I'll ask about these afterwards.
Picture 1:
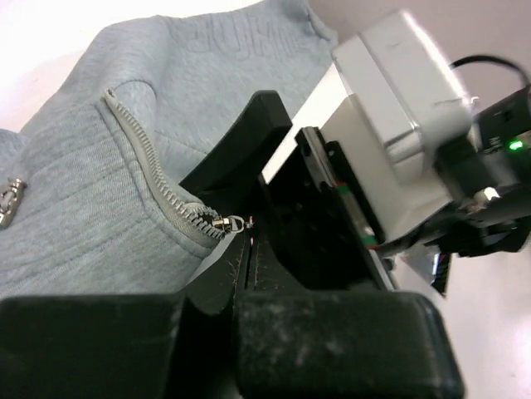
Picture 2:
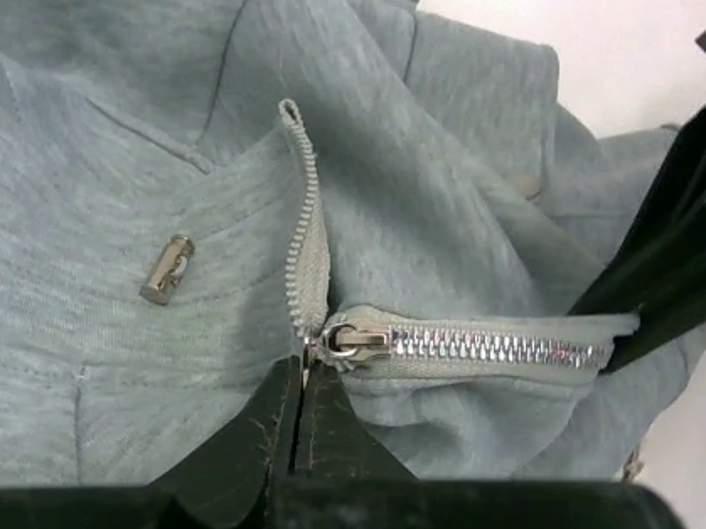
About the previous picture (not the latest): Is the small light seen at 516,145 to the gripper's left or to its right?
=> right
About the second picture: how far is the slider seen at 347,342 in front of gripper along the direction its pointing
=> roughly 11 mm
